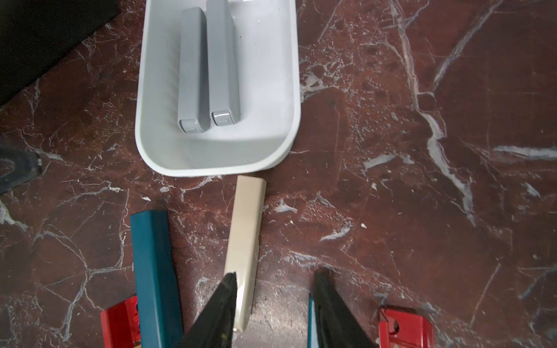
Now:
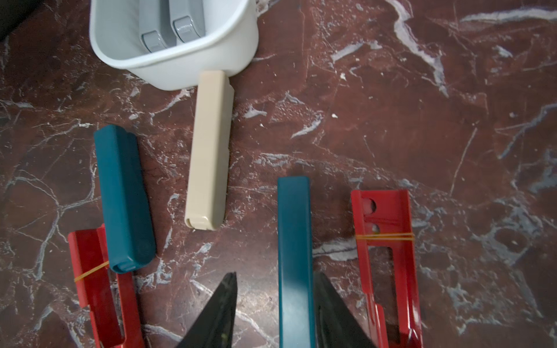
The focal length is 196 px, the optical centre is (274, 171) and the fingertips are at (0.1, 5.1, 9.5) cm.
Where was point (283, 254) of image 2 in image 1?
out of view
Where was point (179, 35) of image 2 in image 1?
[216, 122]
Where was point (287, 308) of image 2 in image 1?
out of view
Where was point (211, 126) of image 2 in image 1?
[248, 234]
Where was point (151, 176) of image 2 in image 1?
[180, 255]
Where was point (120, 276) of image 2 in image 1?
out of view
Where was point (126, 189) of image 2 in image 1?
[159, 278]
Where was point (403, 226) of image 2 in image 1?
out of view
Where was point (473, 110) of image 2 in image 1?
[497, 245]
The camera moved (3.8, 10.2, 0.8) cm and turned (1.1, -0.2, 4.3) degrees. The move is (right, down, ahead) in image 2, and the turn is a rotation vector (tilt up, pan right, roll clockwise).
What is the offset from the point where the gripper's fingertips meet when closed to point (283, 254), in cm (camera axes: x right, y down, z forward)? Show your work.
Match in image 1: out of view, so can't triangulate
Estimated depth ≈ 15.4 cm
Right of the camera ≈ 0.8 cm
Down from the camera ≈ 6.1 cm
Offset = (right, down, depth) − fingertips = (0.8, 6.1, 15.4) − (0.1, 5.1, 9.5) = (0.7, 1.0, 5.9) cm
Would closing now pinch that exact spot? no
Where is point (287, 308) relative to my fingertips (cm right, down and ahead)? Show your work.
Match in image 1: out of view, so can't triangulate
Estimated depth ≈ 14.8 cm
Right of the camera ≈ 1.0 cm
Down from the camera ≈ 9.6 cm
Offset = (right, down, depth) − fingertips = (1.0, 9.6, 14.8) − (0.1, 5.1, 9.5) = (0.9, 4.5, 5.3) cm
Would closing now pinch that exact spot? no
